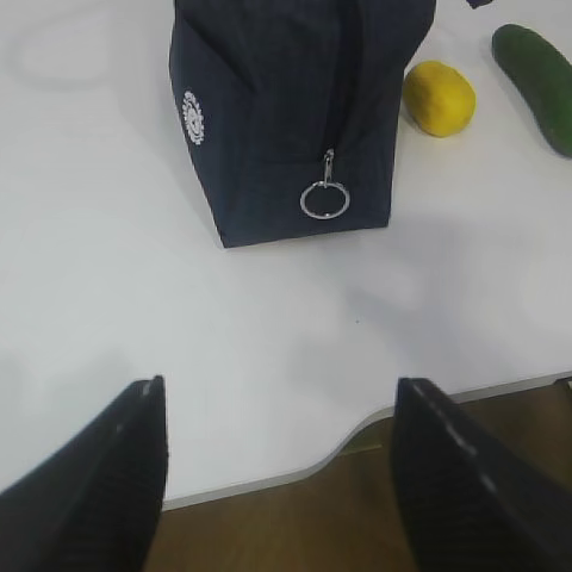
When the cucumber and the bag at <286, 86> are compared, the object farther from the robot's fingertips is the cucumber.
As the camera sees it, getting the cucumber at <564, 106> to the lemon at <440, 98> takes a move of 95 mm left, 4 mm up and 10 mm back.
